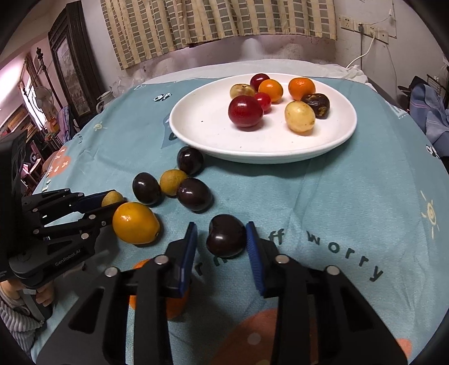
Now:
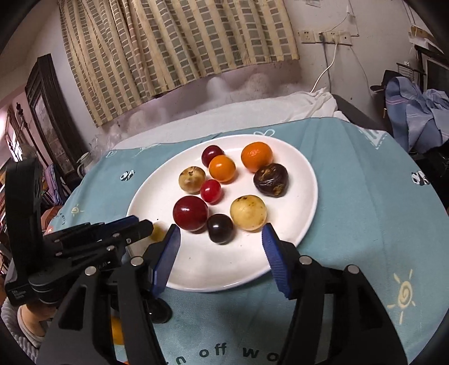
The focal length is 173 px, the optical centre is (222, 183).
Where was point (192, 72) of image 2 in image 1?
[231, 29]
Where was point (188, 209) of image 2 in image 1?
[245, 105]
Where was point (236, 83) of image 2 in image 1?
[271, 48]
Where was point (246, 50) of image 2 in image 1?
[287, 20]
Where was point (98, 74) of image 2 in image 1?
[132, 19]
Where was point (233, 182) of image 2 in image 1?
[278, 103]
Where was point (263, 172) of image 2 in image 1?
[309, 96]
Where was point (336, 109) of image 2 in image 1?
[367, 81]
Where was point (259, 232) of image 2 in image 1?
[307, 137]
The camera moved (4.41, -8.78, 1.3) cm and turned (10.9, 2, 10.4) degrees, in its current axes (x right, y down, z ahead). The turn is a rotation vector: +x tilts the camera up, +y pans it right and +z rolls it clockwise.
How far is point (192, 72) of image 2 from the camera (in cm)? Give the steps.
Same point in image 1: (231, 29)
Lens distortion: too large to triangulate
Estimated depth ≈ 75.1 cm
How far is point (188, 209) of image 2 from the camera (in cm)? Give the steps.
Same point in image 1: (245, 105)
Lens distortion: too large to triangulate
Estimated depth ≈ 18.6 cm
